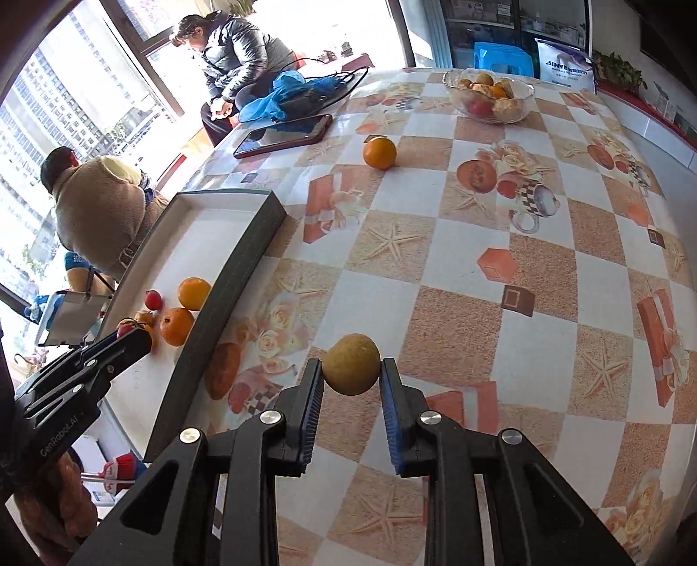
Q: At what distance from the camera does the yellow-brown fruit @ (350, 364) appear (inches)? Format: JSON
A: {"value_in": 4.2}
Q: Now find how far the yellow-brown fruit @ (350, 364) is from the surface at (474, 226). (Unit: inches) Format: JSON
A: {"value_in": 6.3}
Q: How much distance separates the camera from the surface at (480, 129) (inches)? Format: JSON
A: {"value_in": 9.9}
